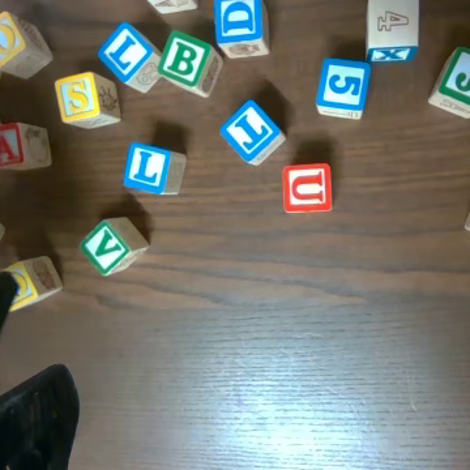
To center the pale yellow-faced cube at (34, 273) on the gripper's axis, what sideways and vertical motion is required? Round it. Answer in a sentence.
The sideways and vertical offset from the gripper's axis to the pale yellow-faced cube at (34, 273) is 18 cm left and 9 cm down.

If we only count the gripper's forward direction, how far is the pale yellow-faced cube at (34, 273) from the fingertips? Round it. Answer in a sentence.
The axial distance from the jaws to the pale yellow-faced cube at (34, 273) is 20 cm.

